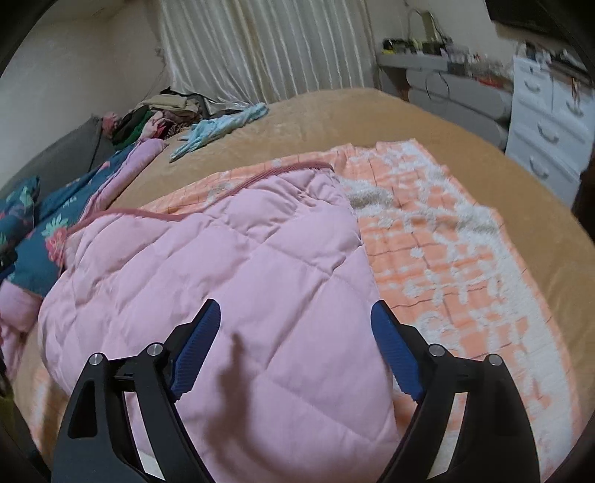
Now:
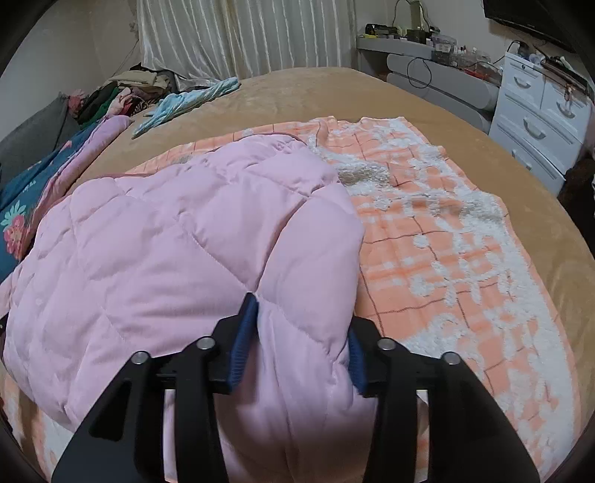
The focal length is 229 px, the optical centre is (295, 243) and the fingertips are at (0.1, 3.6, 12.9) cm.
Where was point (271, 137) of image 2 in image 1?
[296, 169]
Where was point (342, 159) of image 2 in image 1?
[356, 185]
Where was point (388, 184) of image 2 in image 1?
[392, 206]
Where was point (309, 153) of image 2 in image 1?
[327, 182]
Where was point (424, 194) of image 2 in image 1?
[422, 213]
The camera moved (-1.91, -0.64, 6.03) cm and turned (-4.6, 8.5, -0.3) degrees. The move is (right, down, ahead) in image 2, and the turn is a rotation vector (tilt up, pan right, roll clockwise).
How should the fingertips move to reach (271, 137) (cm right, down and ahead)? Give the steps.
Match in image 1: (296, 169)
Lens distortion: too large to triangulate
Depth ~ 22.5 cm
Right of the camera ~ -2.6 cm
Down from the camera ~ -11.4 cm
Offset = (right, down, depth) - fingertips = (-2.6, -11.4, 22.5) - (0.1, 3.6, 12.9) = (-2.7, -15.0, 9.6) cm
If I closed now, would that point be between the fingertips? no
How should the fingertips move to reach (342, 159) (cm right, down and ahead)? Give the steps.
Match in image 1: (356, 185)
Lens distortion: small
With the camera's turn undone = (356, 185) rotated by (4.6, -8.5, 0.3) degrees = (322, 167)
Disparity in x = 322 - 342 = -20 px
Pixels from centre = 322 - 295 = 27 px
Depth = (focal length * move right - pixels from centre * move ahead) / disparity = (229 * (-1.91) - 27 * 6.03) / (-20) = (-437.39 - 162.81) / (-20) = -600.2 / (-20) = 30.0 cm
Right of the camera ~ 6.6 cm
Down from the camera ~ -11.9 cm
Offset = (right, down, depth) - fingertips = (6.6, -11.9, 30.0) - (0.1, 3.6, 12.9) = (6.5, -15.5, 17.1) cm
If I closed now, would that point be between the fingertips? no
